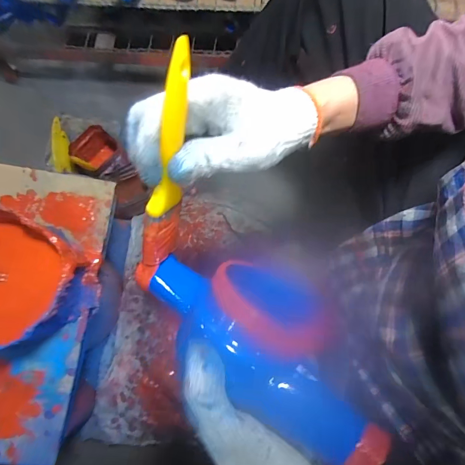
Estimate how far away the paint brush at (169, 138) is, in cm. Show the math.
Edge pixels: (186, 35), (158, 219)
Physical span across the line of sight ≈ 12.9 cm
Span in pixels = √((186 - 158)² + (219 - 35)²) = 186 px
Focal length ≈ 340 px
Depth = focal length × physical span / span in pixels = 340 × 12.9 / 186 = 23.6 cm
